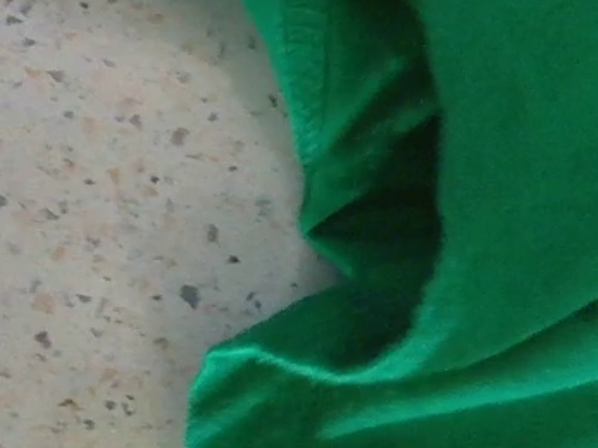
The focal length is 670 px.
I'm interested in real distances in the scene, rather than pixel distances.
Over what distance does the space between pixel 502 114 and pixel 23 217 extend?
8.2 centimetres

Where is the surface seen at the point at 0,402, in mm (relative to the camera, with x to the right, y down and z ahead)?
(-54, 32, 113)

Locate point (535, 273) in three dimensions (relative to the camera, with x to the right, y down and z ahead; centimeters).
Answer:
(3.6, 0.8, 11.0)

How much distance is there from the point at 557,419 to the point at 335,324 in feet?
0.143

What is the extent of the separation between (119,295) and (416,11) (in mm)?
69

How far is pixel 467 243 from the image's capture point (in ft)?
0.352

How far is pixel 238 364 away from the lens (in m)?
0.115

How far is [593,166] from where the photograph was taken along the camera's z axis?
11.4cm

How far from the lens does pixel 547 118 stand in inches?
4.49

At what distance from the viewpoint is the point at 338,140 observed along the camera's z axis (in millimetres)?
117

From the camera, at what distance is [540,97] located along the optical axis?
11.5 cm

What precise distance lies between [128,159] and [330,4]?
0.043m

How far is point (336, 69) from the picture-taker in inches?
4.56

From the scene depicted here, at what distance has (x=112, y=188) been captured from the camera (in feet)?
0.388

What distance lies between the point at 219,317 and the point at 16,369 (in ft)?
0.125

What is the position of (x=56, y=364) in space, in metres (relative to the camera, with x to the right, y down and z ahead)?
(-0.044, 0.025, 0.115)

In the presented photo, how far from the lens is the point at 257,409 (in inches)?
4.52

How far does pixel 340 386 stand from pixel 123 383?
0.039 meters
